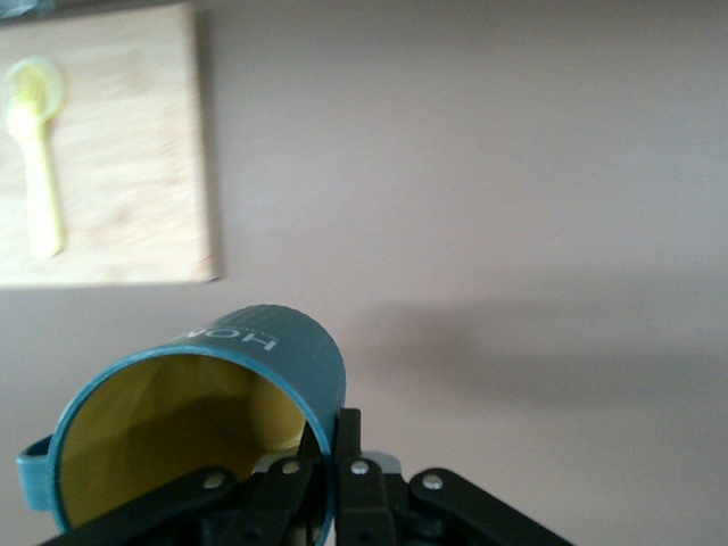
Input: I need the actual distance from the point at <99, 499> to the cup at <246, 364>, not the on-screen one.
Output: 2.8 in.
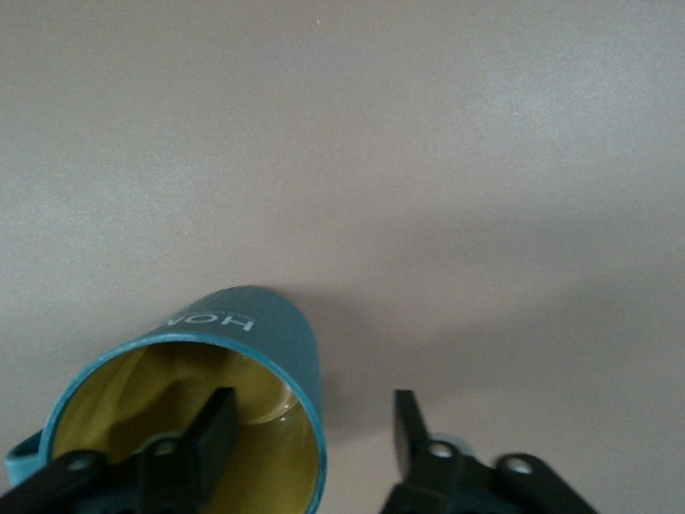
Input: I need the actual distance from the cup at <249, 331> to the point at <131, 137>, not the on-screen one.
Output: 5.0 in.
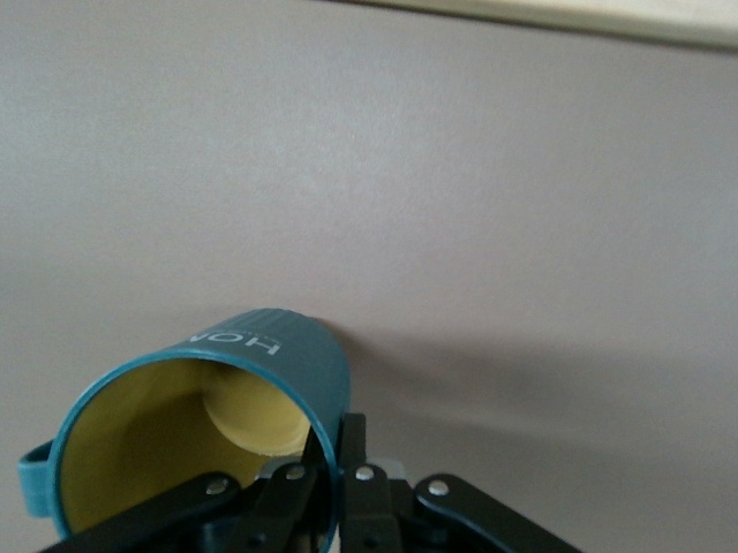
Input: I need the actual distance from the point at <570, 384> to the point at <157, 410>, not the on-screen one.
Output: 7.8 in.
